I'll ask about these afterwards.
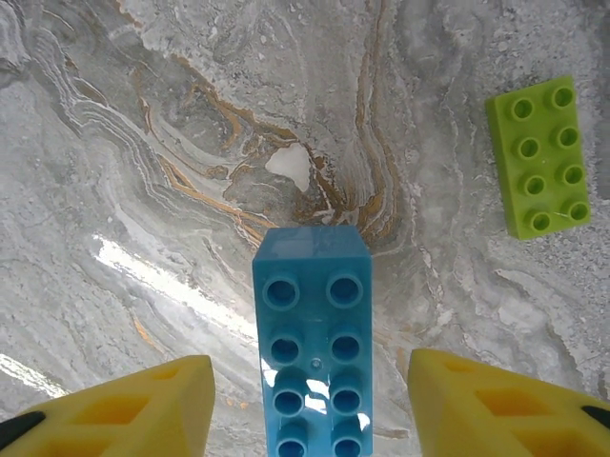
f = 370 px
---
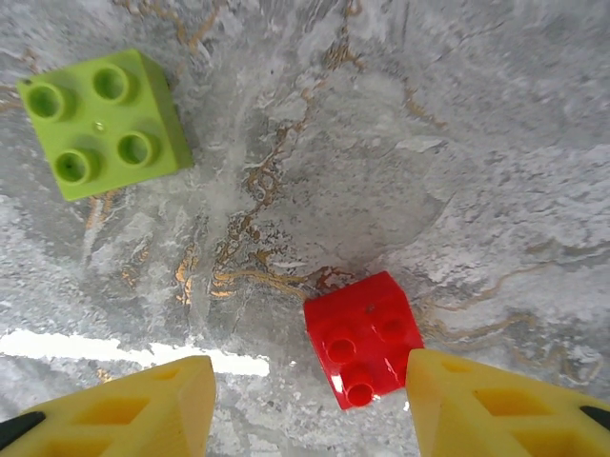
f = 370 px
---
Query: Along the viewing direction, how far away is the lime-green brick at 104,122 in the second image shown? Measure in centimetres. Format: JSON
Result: {"estimate_cm": 9.3}
